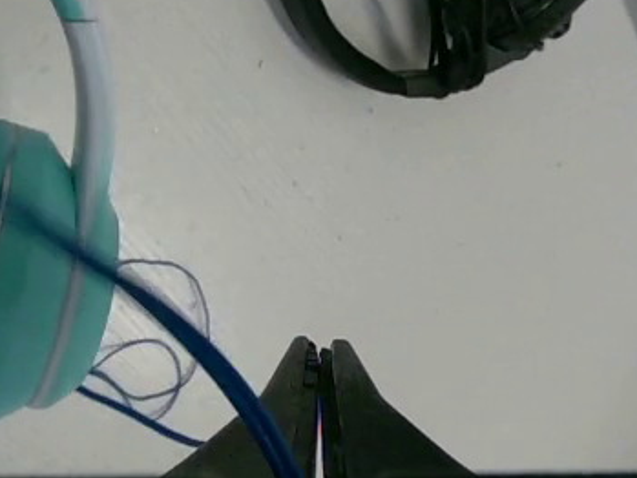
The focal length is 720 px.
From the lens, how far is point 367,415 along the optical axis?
0.098 meters

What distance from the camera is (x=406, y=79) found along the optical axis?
373 millimetres

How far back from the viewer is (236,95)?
14.32 inches

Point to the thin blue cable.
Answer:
(210,349)

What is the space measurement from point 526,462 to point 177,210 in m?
0.332

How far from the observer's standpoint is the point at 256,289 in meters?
0.387

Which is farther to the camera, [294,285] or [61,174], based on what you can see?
[294,285]

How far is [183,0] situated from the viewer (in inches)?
13.46

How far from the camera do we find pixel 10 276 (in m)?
0.182

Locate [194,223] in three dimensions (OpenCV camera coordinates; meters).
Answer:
(-0.062, -0.008, 0.363)

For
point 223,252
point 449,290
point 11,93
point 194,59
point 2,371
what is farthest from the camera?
point 449,290

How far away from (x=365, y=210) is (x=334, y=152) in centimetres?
4.0

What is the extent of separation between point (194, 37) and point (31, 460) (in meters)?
0.216

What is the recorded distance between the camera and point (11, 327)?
18.5cm

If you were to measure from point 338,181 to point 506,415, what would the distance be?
0.735ft

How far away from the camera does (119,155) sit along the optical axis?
33.8cm

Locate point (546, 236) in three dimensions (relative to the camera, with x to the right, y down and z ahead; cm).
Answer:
(15.9, -0.2, 49.9)

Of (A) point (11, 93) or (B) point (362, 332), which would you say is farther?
(B) point (362, 332)
